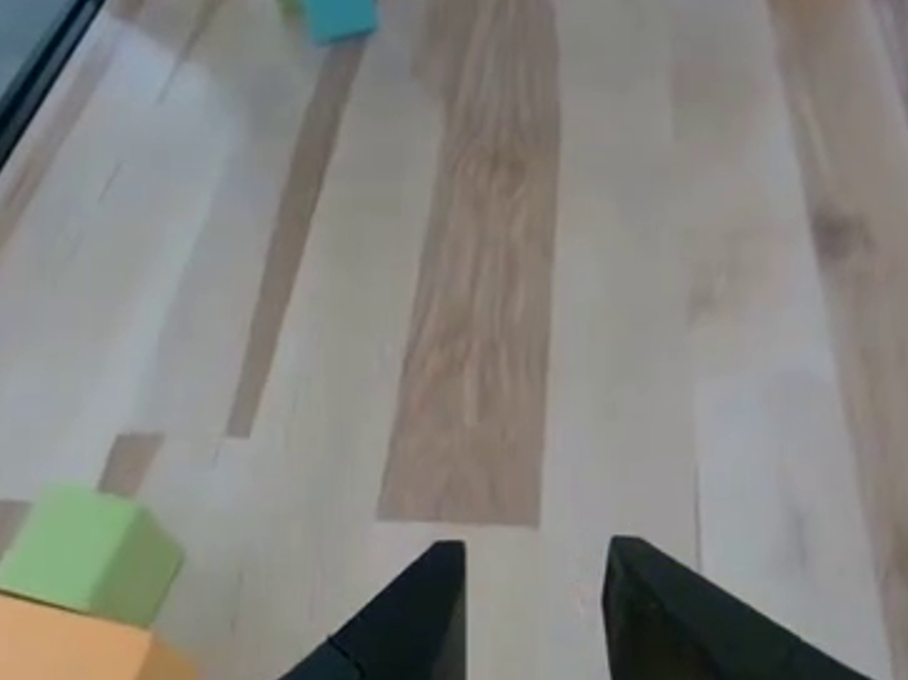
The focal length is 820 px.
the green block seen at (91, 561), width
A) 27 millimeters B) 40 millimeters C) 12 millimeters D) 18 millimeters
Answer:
B
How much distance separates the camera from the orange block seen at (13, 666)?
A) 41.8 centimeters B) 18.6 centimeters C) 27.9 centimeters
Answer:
B
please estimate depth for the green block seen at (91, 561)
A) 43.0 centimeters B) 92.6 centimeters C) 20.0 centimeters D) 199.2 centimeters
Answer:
C
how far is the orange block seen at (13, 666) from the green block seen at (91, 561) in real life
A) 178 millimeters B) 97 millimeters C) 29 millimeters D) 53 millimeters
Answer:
C
